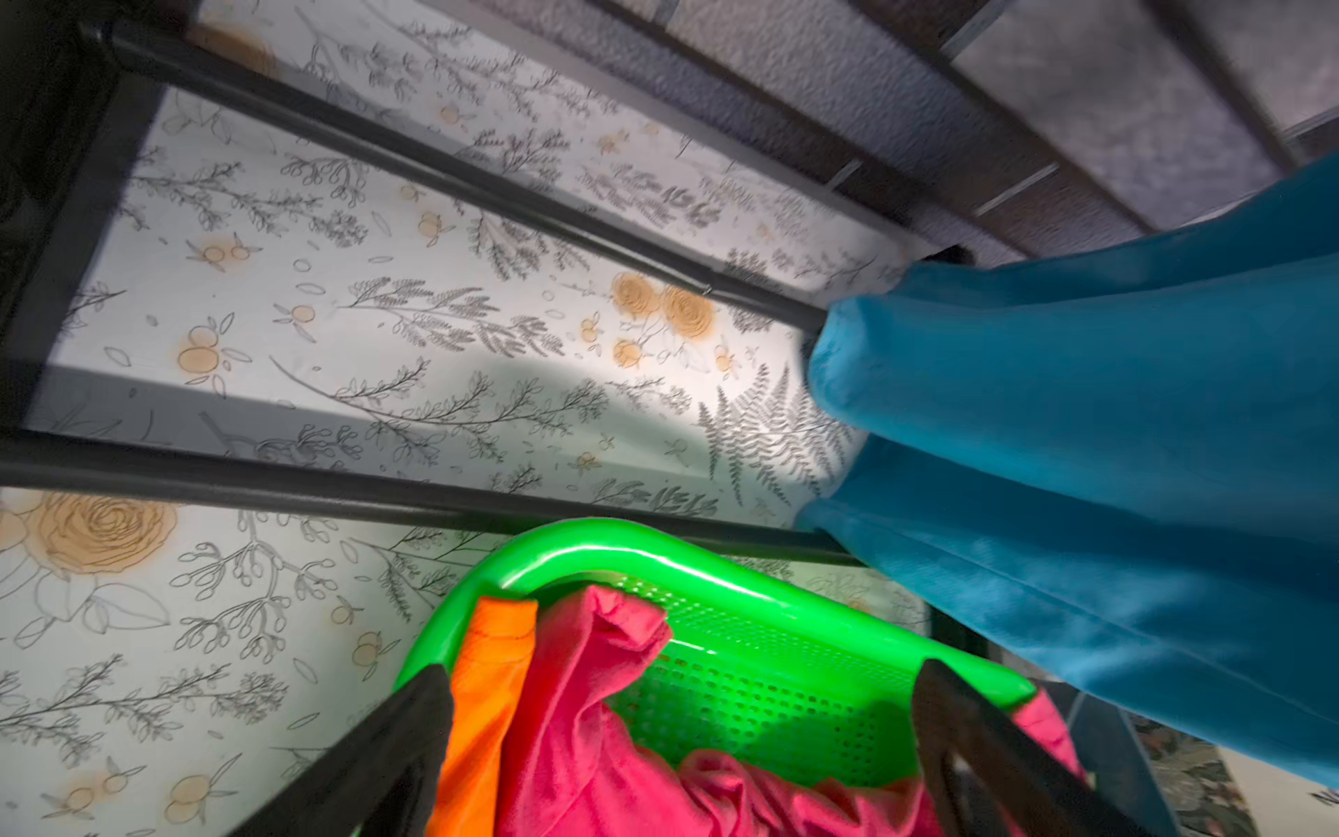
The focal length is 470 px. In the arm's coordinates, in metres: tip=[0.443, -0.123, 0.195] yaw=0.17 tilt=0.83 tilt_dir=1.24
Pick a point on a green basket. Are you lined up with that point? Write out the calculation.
Green basket: at (778, 681)
Spot straight below the gripper: (520, 593)
Error right in the picture ≈ 0.165 m
Error up in the picture ≈ -0.058 m
Picture right, in the arm's axes = (cos(yaw), sin(yaw)) = (cos(0.17), sin(0.17)) = (0.986, 0.169)
Picture up, in the arm's axes = (-sin(yaw), cos(yaw)) = (-0.169, 0.986)
Move = error right × picture right + error up × picture up = 0.165 × (0.986, 0.169) + (-0.058) × (-0.169, 0.986) = (0.172, -0.029) m
New position = tip + move = (0.443, -0.123) + (0.172, -0.029) = (0.615, -0.152) m
Distance to move = √(0.172² + (-0.029)²) = 0.174 m
Lined up (within 0.02 m)? 0.174 ≥ 0.02, so no
